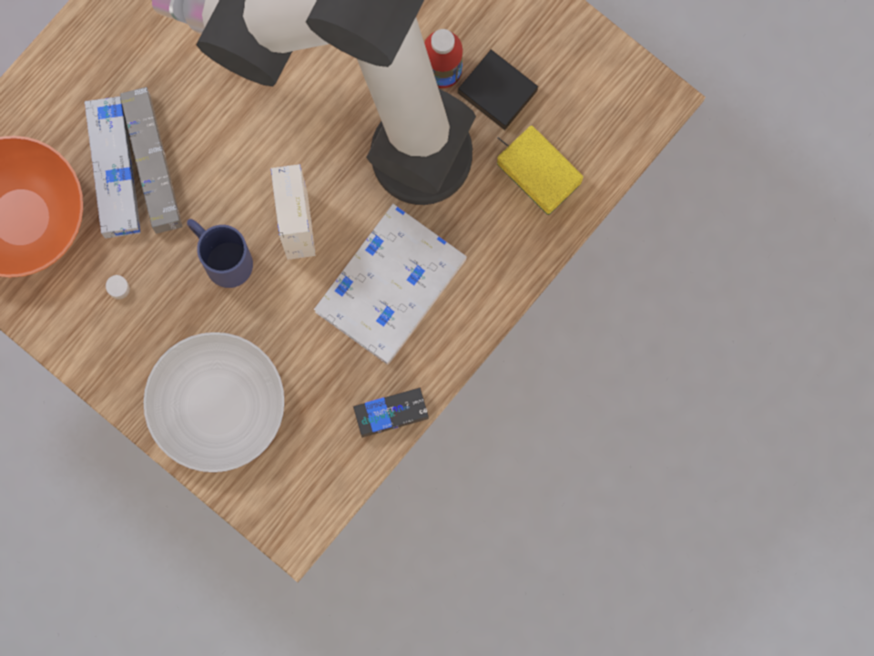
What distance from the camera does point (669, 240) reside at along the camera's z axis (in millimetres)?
4010

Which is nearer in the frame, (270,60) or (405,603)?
(270,60)

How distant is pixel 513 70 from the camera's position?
3.239 meters

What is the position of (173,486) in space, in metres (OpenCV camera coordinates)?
(-0.438, 0.262, 3.945)

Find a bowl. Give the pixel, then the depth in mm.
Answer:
(213,402), 3193 mm

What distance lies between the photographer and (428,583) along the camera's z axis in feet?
12.860

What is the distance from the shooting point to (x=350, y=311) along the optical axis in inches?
125.68

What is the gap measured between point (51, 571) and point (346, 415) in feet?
3.074

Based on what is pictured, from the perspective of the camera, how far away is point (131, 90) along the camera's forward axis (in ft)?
10.557

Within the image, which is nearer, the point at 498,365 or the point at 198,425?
the point at 198,425

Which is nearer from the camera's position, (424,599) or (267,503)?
(267,503)

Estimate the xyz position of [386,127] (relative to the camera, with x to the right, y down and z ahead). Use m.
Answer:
(-0.064, -0.254, 3.006)

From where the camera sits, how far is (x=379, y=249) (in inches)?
126.20

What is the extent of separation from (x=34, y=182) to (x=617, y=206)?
1159 mm

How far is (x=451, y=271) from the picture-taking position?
320.0 centimetres

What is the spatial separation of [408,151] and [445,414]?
38.28 inches

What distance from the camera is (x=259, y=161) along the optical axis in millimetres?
3249

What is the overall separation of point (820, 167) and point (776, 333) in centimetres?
29.8
